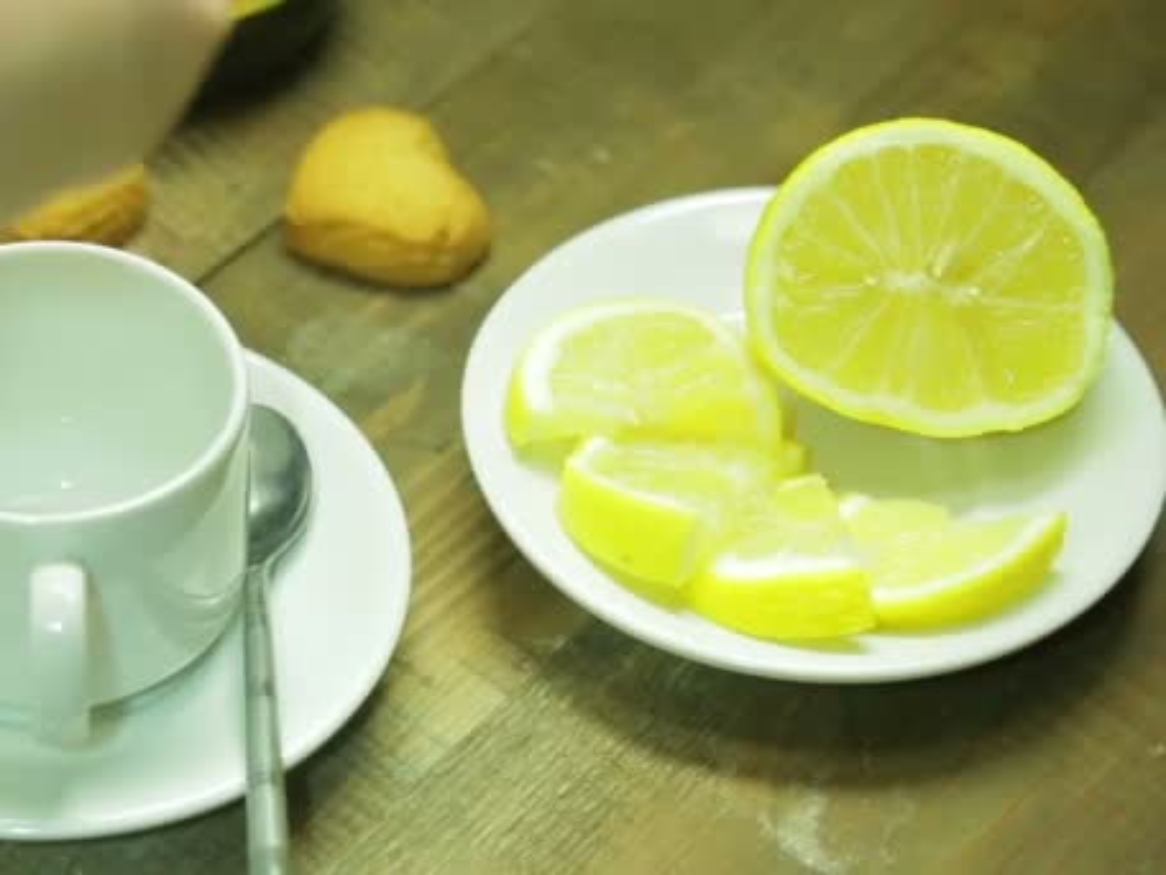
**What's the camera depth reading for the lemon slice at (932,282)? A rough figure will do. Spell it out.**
Sixty-six centimetres.

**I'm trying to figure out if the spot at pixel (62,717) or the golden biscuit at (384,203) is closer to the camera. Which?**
The spot at pixel (62,717).

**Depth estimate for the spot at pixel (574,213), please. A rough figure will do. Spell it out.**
Seventy-three centimetres.

